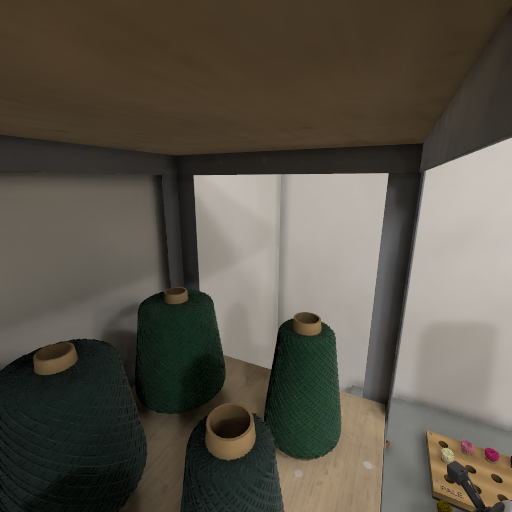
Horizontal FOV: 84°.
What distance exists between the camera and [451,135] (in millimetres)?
144

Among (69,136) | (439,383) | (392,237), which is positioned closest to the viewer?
(69,136)

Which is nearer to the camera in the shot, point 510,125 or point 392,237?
point 510,125

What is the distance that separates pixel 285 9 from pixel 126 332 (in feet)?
1.571

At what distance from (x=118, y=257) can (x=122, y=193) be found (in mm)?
96

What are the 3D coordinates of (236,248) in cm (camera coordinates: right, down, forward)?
(-5.2, -2.0, 75.3)

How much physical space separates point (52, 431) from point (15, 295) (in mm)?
167

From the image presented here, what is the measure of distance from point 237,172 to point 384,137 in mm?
223

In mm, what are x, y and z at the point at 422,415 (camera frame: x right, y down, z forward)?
(533, 511, 902)

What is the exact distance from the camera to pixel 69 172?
350 mm

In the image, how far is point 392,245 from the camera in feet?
1.213

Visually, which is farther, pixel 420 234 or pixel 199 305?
pixel 420 234

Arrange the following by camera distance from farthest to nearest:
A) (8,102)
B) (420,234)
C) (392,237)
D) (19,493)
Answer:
(420,234) > (392,237) > (19,493) > (8,102)

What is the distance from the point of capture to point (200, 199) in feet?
1.937

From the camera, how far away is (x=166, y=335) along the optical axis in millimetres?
362

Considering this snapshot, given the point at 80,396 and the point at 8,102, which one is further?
the point at 80,396

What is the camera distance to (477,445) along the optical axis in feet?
2.625

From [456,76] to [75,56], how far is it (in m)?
0.151

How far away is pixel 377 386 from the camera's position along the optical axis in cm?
42.3

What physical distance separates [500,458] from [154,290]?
97.4cm

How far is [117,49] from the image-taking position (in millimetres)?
95

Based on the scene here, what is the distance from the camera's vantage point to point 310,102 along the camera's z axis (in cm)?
15.9

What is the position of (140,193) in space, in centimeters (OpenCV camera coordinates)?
(-18.5, -10.0, 45.0)
